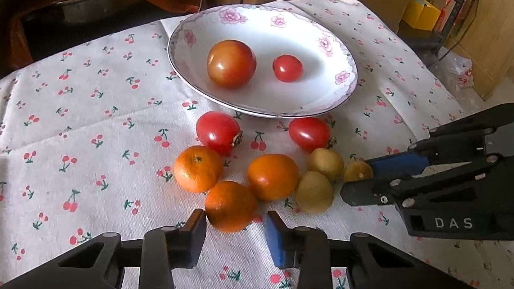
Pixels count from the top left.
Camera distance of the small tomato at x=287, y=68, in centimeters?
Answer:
23.8 cm.
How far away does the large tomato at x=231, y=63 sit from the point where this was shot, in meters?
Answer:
That's 0.215 m.
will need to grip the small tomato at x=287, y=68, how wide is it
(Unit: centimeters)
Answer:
I'd estimate 2.9 cm.
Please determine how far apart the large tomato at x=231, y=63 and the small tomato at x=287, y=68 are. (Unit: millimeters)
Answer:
Roughly 57 mm.
